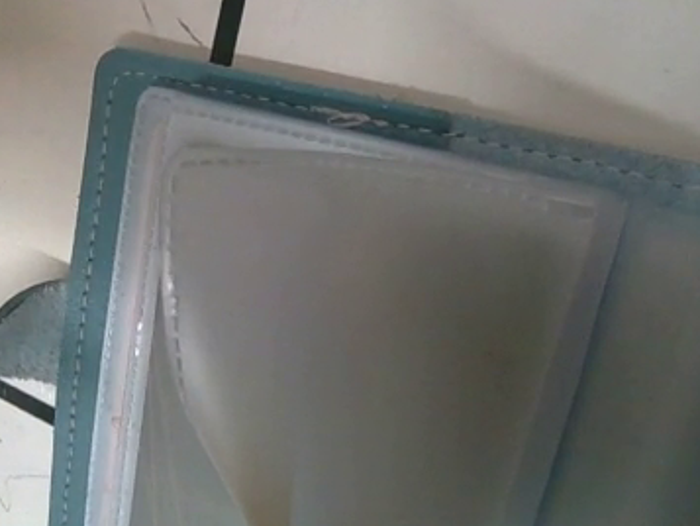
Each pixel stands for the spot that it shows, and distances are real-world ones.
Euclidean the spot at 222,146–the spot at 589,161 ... 53mm
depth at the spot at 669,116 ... 100mm
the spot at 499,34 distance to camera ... 105mm
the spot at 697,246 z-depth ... 101mm
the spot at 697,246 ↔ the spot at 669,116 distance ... 16mm
